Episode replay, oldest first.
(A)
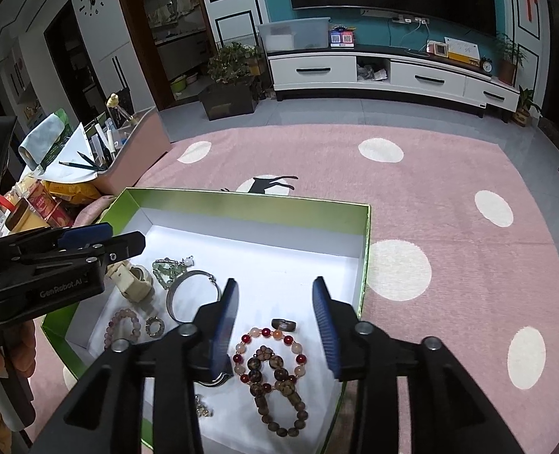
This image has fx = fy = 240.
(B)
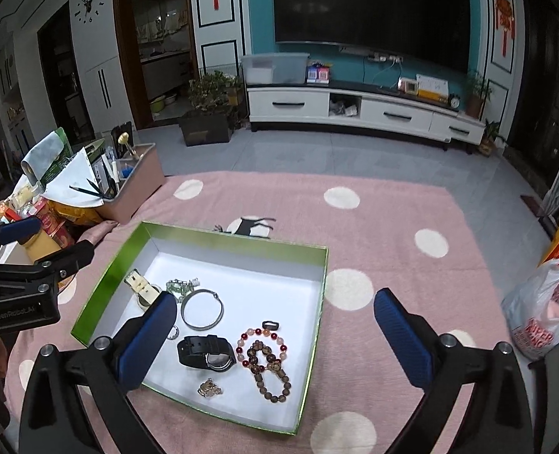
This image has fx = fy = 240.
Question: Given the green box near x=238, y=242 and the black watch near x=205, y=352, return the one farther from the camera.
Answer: The green box

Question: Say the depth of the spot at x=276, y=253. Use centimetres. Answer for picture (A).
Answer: Approximately 24 centimetres

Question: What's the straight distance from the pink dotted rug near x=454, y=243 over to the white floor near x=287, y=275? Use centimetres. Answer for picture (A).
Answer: Approximately 19 centimetres

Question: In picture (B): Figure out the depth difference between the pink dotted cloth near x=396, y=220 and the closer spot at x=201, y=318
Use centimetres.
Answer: Approximately 12 centimetres

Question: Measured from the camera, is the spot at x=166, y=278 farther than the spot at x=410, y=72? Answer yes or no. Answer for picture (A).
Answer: No

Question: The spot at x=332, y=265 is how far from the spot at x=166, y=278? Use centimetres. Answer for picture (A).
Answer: Approximately 18 centimetres

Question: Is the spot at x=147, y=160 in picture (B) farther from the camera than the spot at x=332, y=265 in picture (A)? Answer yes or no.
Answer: Yes

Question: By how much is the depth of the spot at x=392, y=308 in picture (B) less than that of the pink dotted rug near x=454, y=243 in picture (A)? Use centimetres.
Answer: 12 centimetres

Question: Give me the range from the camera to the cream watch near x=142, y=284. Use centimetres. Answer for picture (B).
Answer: Approximately 25 centimetres

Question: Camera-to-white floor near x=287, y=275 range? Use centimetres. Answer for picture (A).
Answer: Approximately 22 centimetres

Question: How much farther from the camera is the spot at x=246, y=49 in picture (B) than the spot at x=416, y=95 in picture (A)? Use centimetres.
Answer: 22 centimetres

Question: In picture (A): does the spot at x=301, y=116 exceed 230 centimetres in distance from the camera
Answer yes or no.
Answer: No

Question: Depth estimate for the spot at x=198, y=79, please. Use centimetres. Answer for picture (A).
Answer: Approximately 285 centimetres

